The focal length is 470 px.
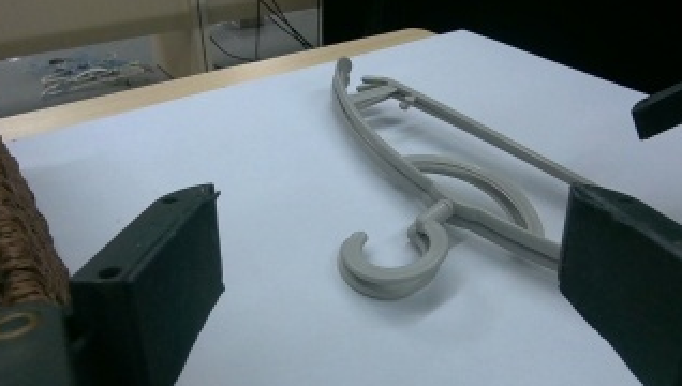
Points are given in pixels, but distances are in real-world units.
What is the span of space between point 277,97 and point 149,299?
1.432 feet

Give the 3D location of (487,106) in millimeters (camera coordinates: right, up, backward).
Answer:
(158, 93, -491)

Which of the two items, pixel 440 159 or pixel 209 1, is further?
pixel 209 1

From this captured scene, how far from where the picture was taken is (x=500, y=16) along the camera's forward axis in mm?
1132

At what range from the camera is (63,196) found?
346 millimetres

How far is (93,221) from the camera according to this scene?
32.6cm

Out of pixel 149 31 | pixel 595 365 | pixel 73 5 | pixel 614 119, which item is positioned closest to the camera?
pixel 595 365

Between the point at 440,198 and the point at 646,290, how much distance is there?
0.247m

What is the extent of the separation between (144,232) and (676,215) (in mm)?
399

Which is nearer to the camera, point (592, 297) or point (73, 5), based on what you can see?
point (592, 297)

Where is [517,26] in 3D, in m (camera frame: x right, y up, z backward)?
(0.430, 0.404, -1.100)

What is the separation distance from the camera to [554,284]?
0.293 meters

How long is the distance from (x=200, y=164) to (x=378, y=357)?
8.75 inches

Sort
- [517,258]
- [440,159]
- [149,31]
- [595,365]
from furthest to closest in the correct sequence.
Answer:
1. [149,31]
2. [440,159]
3. [517,258]
4. [595,365]

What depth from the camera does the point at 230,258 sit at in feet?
0.991

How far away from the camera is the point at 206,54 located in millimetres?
1715

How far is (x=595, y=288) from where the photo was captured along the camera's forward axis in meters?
0.089

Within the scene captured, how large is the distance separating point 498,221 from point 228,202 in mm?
192

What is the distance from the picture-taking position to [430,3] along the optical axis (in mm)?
1333

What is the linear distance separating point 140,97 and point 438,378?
0.437 meters

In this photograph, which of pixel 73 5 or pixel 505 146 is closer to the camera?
pixel 505 146

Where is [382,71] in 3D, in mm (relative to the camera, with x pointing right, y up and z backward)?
(51, 146, -555)

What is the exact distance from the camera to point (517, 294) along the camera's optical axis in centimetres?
28.6
